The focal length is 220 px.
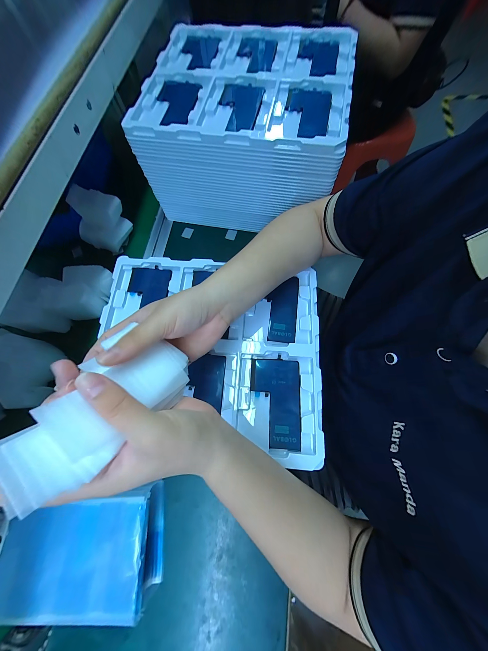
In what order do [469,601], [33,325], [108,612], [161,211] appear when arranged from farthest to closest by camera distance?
[161,211] → [33,325] → [108,612] → [469,601]

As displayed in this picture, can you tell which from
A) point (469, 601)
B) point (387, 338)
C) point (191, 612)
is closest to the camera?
point (469, 601)

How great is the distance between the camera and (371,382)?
23.1cm

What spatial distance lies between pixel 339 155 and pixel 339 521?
43.4 centimetres

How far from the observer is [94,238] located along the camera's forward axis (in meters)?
0.434

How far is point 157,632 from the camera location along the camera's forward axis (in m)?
0.269

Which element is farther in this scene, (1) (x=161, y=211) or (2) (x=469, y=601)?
(1) (x=161, y=211)

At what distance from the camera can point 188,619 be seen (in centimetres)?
27.3

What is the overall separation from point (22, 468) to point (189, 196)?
427 millimetres

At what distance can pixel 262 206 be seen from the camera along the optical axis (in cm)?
38.9

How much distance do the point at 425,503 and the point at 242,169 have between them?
435mm

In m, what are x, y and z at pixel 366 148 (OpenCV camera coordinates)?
(0.490, -0.705, 0.862)

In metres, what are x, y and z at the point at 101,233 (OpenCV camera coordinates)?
(-0.279, -0.180, 0.421)

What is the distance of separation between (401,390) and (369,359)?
44mm

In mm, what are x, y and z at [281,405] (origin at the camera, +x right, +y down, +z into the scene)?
(49, 104, 280)

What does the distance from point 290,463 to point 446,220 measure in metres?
0.285

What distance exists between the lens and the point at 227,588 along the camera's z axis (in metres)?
0.281

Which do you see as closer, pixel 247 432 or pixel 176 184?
pixel 247 432

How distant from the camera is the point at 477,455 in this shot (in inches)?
5.55

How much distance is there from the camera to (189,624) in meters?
0.272

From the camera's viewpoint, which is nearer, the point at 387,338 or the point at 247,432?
the point at 387,338

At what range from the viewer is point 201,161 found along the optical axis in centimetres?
33.3
